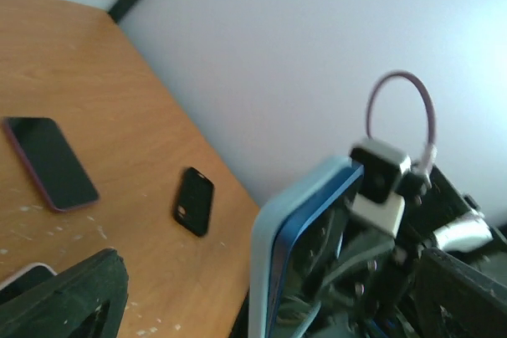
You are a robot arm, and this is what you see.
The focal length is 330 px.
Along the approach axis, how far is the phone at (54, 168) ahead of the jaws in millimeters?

304 millimeters

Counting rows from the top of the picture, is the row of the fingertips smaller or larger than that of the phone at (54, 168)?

larger

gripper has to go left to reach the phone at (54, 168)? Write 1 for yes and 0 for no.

1

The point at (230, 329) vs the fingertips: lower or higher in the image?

lower

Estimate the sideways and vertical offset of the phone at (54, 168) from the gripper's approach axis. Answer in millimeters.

left: 283 millimeters, down: 131 millimeters

